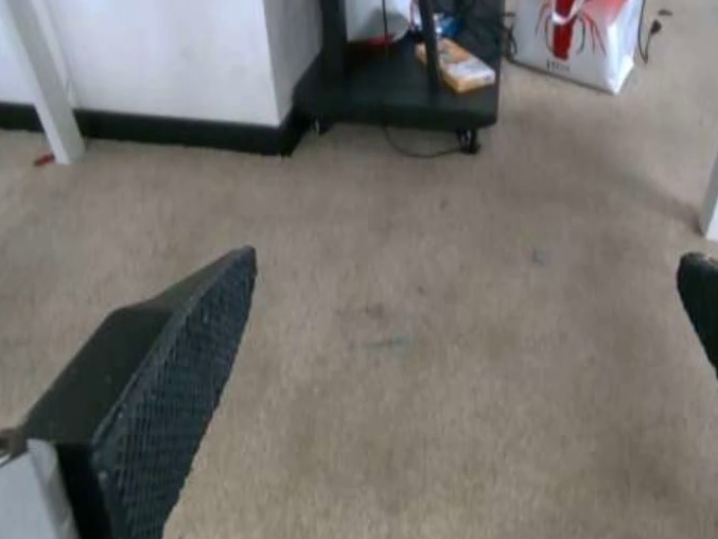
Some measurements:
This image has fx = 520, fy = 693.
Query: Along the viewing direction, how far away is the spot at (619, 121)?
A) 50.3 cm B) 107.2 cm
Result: B) 107.2 cm
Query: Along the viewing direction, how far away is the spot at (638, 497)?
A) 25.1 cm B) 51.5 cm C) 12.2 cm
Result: B) 51.5 cm
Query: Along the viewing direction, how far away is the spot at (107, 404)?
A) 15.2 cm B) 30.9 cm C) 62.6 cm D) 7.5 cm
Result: D) 7.5 cm
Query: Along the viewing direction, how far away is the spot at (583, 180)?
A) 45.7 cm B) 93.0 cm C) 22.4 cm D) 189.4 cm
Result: B) 93.0 cm
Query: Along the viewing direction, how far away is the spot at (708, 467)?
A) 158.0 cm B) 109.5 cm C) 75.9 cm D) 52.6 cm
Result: D) 52.6 cm
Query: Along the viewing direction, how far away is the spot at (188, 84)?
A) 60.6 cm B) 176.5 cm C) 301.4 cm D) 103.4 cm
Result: D) 103.4 cm
